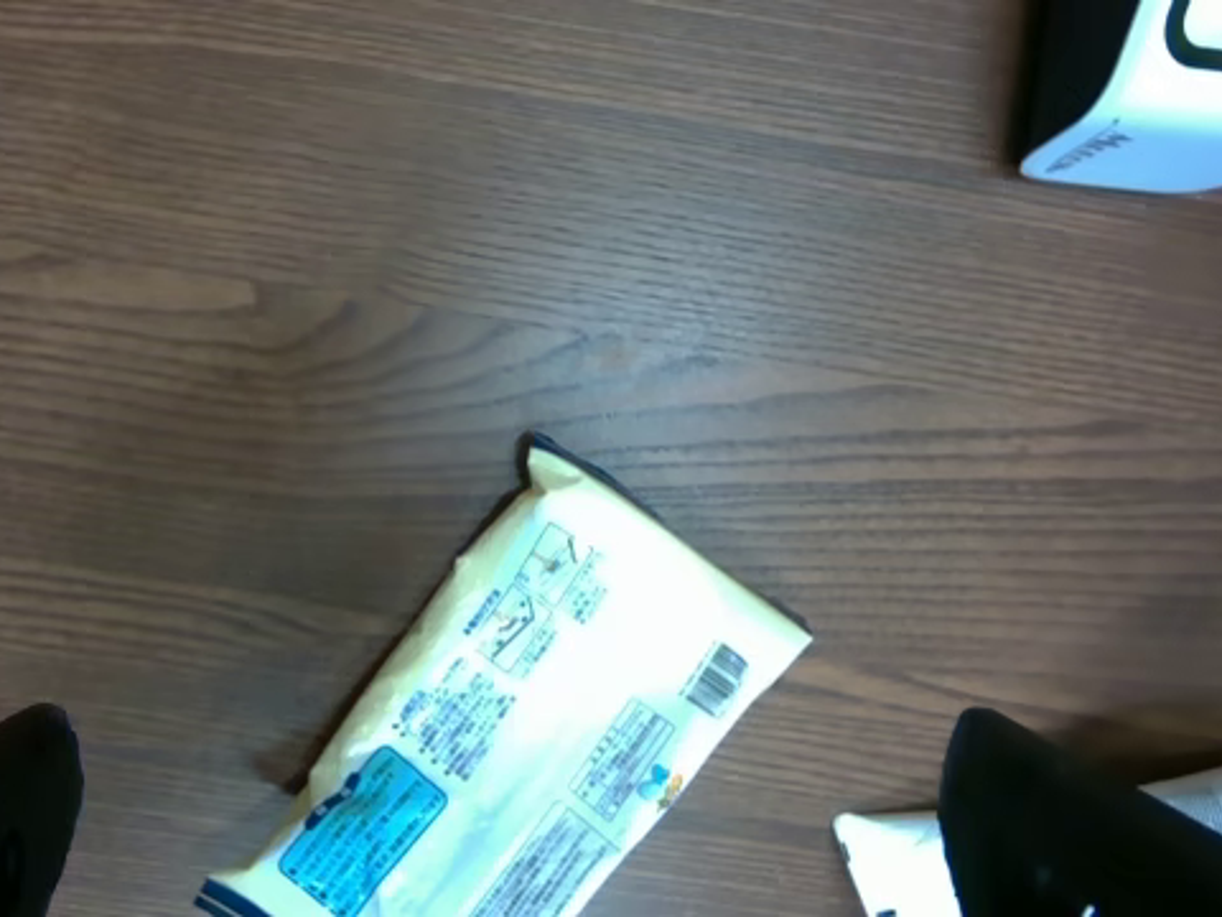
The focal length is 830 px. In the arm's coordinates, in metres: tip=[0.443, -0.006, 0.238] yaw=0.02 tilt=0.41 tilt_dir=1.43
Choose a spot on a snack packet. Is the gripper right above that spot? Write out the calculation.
Snack packet: at (586, 658)
Spot straight below the gripper: (453, 511)
Gap right in the image ≈ 0.051 m
Gap up in the image ≈ -0.053 m
Image right, in the arm's axes = (cos(yaw), sin(yaw)) = (cos(0.02), sin(0.02)) = (1.000, 0.020)
Image up, in the arm's axes = (-sin(yaw), cos(yaw)) = (-0.020, 1.000)
Move = gap right × image right + gap up × image up = 0.051 × (1.000, 0.020) + (-0.053) × (-0.020, 1.000) = (0.052, -0.052) m
Target = tip + move = (0.443, -0.006) + (0.052, -0.052) = (0.495, -0.058) m
Length of the move = √(0.052² + (-0.052)²) = 0.074 m
Lined up (within 0.02 m)? 0.074 ≥ 0.02, so no
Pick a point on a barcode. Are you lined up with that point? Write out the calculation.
Barcode: at (716, 683)
Spot straight below the gripper: (453, 511)
Gap right in the image ≈ 0.098 m
Gap up in the image ≈ -0.060 m
Image right, in the arm's axes = (cos(yaw), sin(yaw)) = (cos(0.02), sin(0.02)) = (1.000, 0.020)
Image up, in the arm's axes = (-sin(yaw), cos(yaw)) = (-0.020, 1.000)
Move = gap right × image right + gap up × image up = 0.098 × (1.000, 0.020) + (-0.060) × (-0.020, 1.000) = (0.099, -0.058) m
Target = tip + move = (0.443, -0.006) + (0.099, -0.058) = (0.542, -0.064) m
Length of the move = √(0.099² + (-0.058)²) = 0.115 m
Lined up (within 0.02 m)? 0.115 ≥ 0.02, so no
